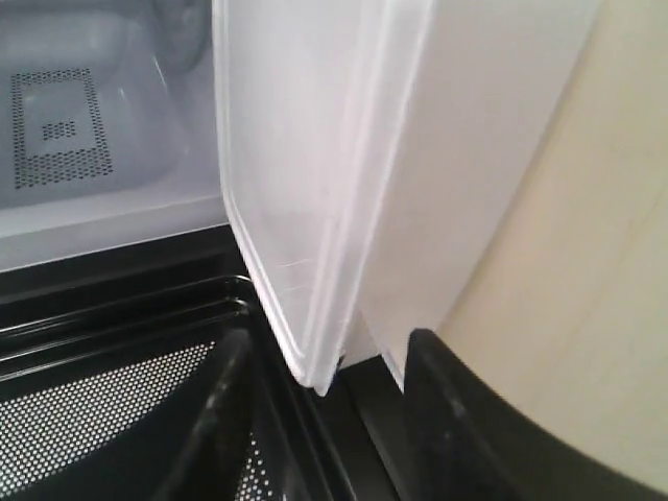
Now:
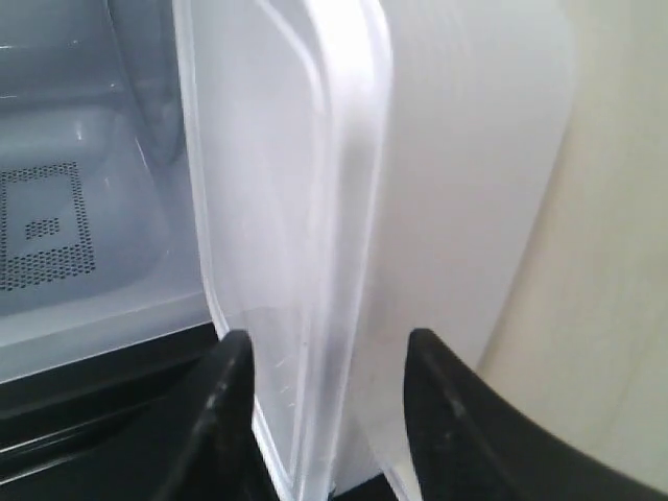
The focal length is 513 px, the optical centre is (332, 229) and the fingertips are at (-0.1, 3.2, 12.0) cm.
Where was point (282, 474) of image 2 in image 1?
[293, 349]
